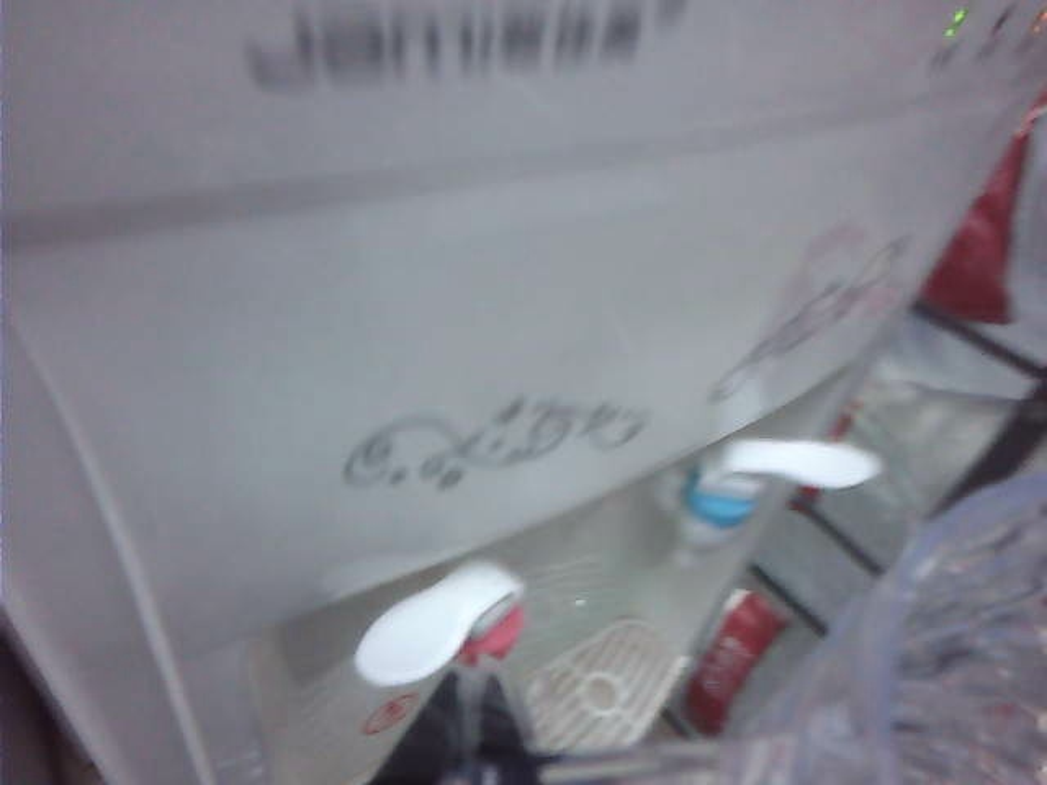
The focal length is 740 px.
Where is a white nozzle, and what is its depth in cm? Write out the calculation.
Position in the image: (422, 630)
Opposite edges: (411, 595), (459, 649)
Size in the image = √((459 − 411)² + (649 − 595)²) = 72 px
Real size ≈ 1.8 cm
Distance from the camera = focal length × real size / size in the image = 740 × 1.8 / 72 = 18.5 cm
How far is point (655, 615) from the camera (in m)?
0.434
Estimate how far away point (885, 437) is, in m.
0.581
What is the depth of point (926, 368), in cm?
52.1
